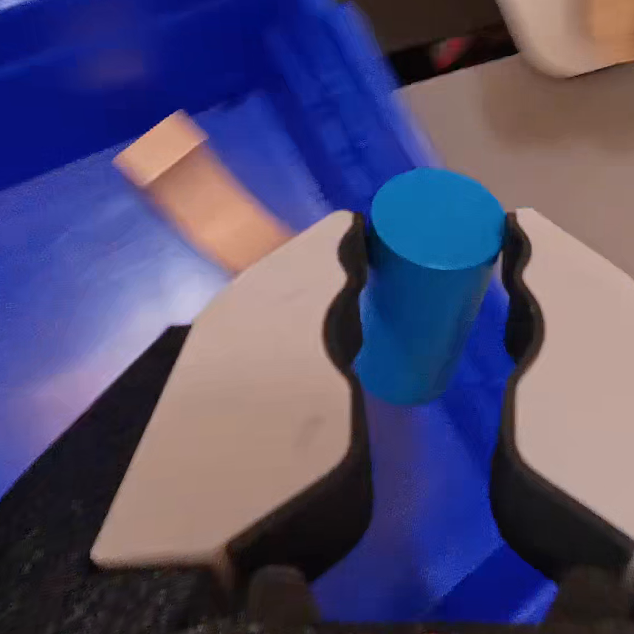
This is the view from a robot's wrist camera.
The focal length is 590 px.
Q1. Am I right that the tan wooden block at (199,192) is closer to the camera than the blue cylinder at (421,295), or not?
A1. nope

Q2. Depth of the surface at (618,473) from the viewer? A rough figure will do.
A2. 7 cm

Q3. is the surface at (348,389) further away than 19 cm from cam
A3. nope

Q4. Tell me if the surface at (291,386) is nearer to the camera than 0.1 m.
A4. yep

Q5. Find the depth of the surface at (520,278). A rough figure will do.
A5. 10 cm

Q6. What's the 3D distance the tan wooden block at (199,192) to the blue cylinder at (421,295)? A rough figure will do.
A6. 18 cm

